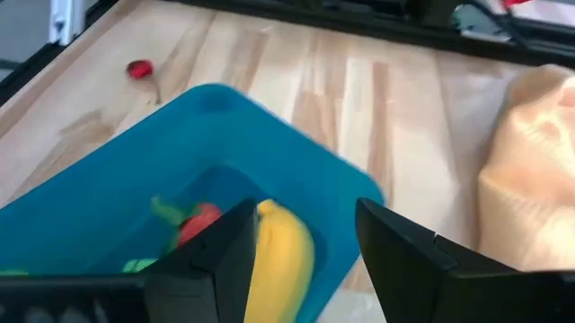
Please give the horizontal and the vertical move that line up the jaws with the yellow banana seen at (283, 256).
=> 0.5 in left and 1.8 in down should do it.
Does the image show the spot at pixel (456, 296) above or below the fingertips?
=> In the image, the spot at pixel (456, 296) is below the fingertips.
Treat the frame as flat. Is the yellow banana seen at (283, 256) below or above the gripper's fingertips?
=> The yellow banana seen at (283, 256) appears below the gripper's fingertips in the frame.
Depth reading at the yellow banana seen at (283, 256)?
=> Roughly 6.0 in.
